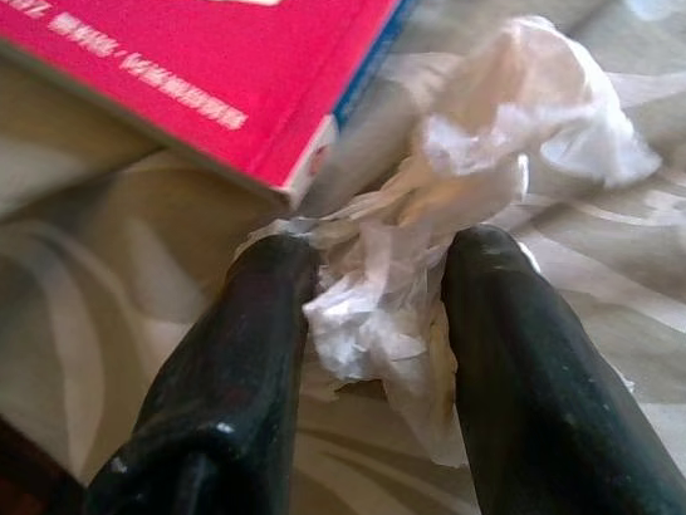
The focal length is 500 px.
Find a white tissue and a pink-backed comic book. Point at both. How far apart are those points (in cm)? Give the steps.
White tissue: pixel (529, 94), depth ≈ 9.0 cm
Pink-backed comic book: pixel (239, 40), depth ≈ 8.5 cm
Offset in the image plane ≈ 5.2 cm
Depth offset = 9.0 - 8.5 = 0.5 cm
Straight-line distance = √(offset in the image plane² + depth offset²) = √(5.2² + 0.5²) = 5.2 cm
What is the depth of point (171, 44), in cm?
8.4
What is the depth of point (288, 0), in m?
0.089
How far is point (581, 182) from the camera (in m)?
0.100
